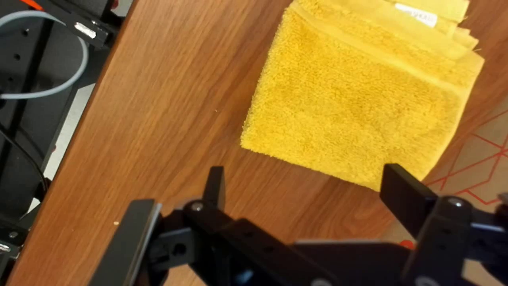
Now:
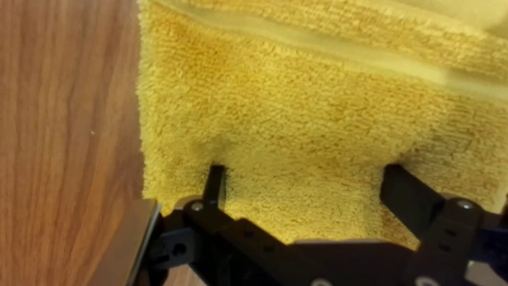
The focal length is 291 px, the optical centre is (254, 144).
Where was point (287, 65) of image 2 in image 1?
[340, 96]
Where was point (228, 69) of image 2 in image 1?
[309, 92]
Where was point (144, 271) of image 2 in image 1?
on the gripper
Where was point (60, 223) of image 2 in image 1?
[169, 164]
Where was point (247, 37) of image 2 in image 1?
[323, 78]
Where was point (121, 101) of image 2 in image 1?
[241, 96]
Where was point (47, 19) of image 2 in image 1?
[219, 44]
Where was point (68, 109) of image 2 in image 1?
[207, 94]
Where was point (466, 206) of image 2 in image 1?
on the gripper
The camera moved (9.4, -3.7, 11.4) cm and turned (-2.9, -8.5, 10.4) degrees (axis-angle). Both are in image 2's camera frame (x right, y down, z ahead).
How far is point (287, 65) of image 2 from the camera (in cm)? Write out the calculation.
In image 1: (340, 96)
Lens distortion: small
With the camera's turn undone = (340, 96) rotated by (2.9, 8.5, -10.4) degrees = (378, 58)
Shift in x = 378 − 287 = 91 px
Pixels from centre = 378 − 254 = 124 px
Depth = (focal length × move right − pixels from centre × move ahead) ÷ shift = (291 × 9.4 − 124 × 11.4) ÷ 91 = (2735.4 − 1413.6) ÷ 91 = 1321.8 ÷ 91 = 14.5 cm
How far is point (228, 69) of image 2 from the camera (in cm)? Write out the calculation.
In image 1: (309, 92)
Lens distortion: small
With the camera's turn undone = (309, 92) rotated by (2.9, 8.5, -10.4) degrees = (344, 61)
Shift in x = 344 − 228 = 116 px
Pixels from centre = 344 − 254 = 90 px
Depth = (focal length × move right − pixels from centre × move ahead) ÷ shift = (291 × 9.4 − 90 × 11.4) ÷ 116 = (2735.4 − 1026) ÷ 116 = 1709.4 ÷ 116 = 14.7 cm
